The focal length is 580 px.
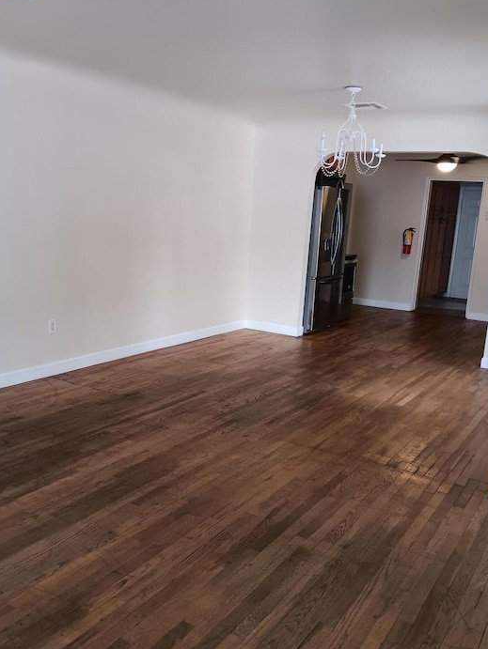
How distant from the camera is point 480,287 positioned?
335 inches

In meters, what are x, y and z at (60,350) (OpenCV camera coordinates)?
(-1.55, 0.22, 4.88)

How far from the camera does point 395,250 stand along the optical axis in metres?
9.14

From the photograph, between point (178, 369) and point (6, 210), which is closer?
point (6, 210)

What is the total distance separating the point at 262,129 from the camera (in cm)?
679

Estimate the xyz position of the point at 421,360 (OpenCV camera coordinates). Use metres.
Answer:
(1.84, 0.37, 6.02)

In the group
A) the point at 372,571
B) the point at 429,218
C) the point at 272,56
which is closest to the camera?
the point at 372,571

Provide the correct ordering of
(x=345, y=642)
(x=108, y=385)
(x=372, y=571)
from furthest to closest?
1. (x=108, y=385)
2. (x=372, y=571)
3. (x=345, y=642)

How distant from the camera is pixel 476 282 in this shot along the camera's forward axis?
8.52 meters

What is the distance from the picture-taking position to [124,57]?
407 cm

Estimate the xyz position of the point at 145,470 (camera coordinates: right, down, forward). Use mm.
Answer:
(-544, 805, 3174)

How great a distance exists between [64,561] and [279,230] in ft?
16.8

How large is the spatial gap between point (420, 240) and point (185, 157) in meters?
4.58

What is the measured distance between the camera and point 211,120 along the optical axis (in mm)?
6145

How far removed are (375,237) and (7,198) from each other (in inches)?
248

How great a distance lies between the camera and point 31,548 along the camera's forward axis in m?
2.41

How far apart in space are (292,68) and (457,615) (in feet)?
11.3

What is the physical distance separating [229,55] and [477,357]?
4.12 m

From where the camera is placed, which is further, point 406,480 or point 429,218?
point 429,218

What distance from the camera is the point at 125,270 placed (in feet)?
17.6

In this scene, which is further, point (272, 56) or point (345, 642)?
point (272, 56)

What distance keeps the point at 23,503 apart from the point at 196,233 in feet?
12.9

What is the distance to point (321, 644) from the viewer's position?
193 centimetres
